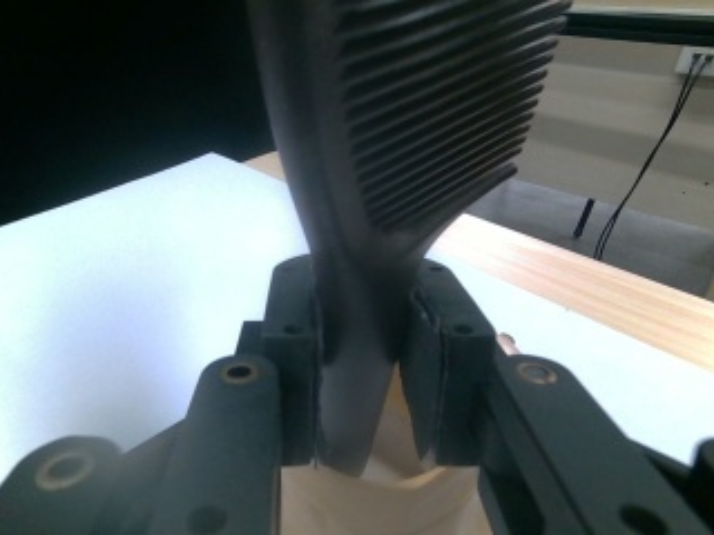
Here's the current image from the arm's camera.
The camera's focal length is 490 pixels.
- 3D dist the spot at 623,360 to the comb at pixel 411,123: 253 mm
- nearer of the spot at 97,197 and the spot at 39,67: The spot at 97,197
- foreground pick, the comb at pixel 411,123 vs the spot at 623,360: The comb at pixel 411,123
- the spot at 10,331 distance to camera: 281 mm
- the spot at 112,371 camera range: 256 mm
